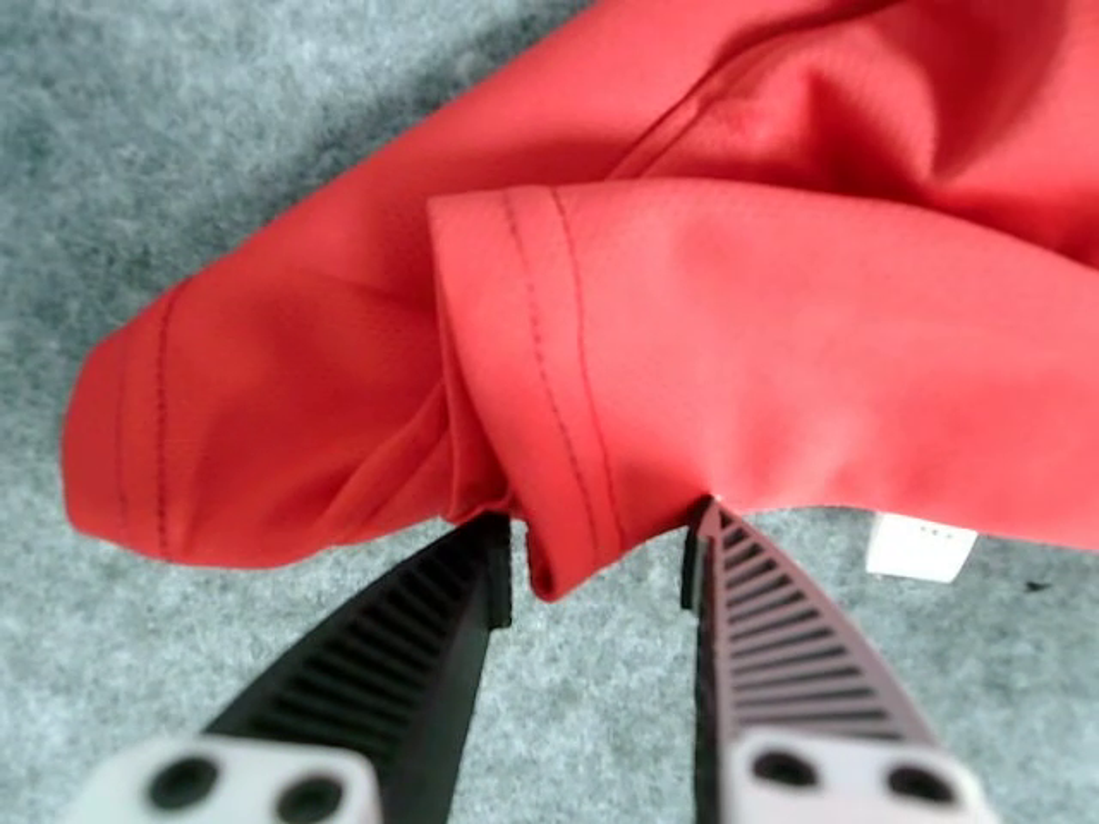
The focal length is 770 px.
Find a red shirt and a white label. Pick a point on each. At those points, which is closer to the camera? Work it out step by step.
Red shirt: at (722, 328), depth: about 11.8 cm
White label: at (922, 546), depth: about 14.1 cm
Compare the depths: 11.8 < 14.1
Answer: red shirt
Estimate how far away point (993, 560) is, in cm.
14.5
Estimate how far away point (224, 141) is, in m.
0.130
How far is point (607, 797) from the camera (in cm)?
16.0
